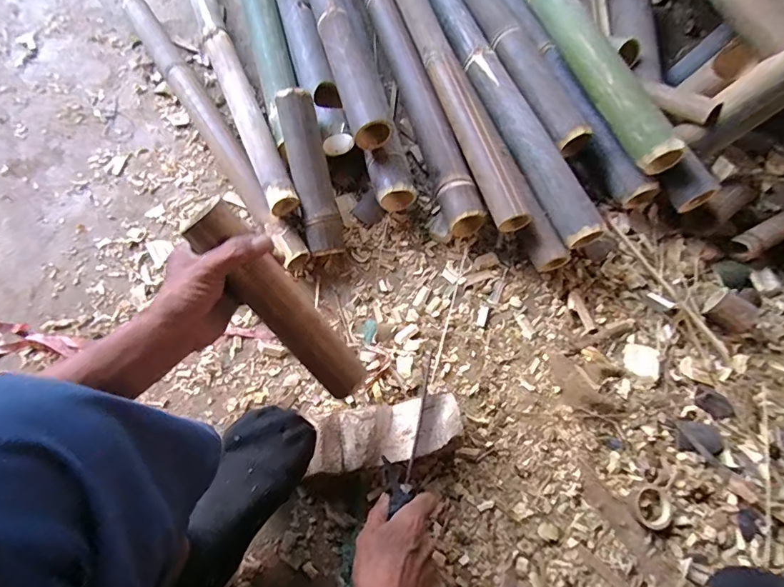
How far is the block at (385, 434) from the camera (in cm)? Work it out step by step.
Opposite edges: (316, 446), (462, 423)
Actual size ≈ 19.5 cm
Size in the image = √((462 − 316)² + (446 − 423)²) = 148 px
Focal length ≈ 450 px
Distance = focal length × actual size ÷ size in the image = 450 × 19.5 ÷ 148 = 59.3 cm
